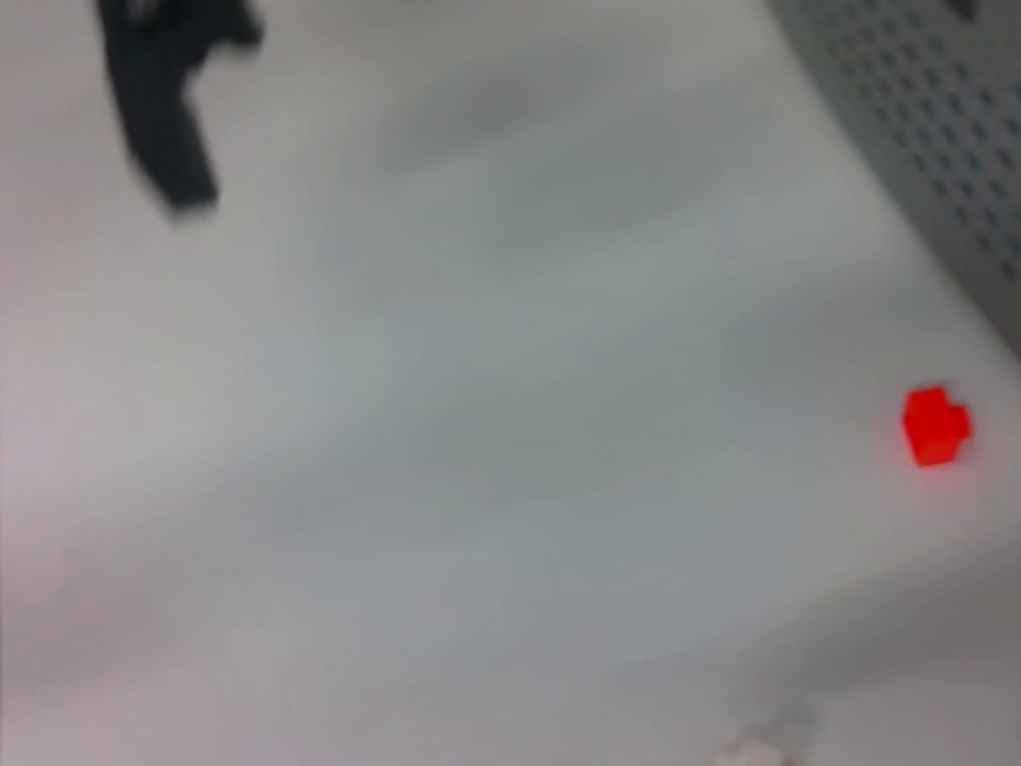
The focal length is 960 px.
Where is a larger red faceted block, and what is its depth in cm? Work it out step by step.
Pixel: (937, 423)
Endpoints: (930, 388), (945, 464)
Apparent span = sqrt((945 - 930)**2 + (464 - 388)**2) = 77 px
Physical span ~ 2.1 cm
Depth = focal length * physical span / apparent span = 960 * 2.1 / 77 = 26.2 cm
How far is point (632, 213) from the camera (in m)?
0.332
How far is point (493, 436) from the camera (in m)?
0.305
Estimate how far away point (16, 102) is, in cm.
46.3
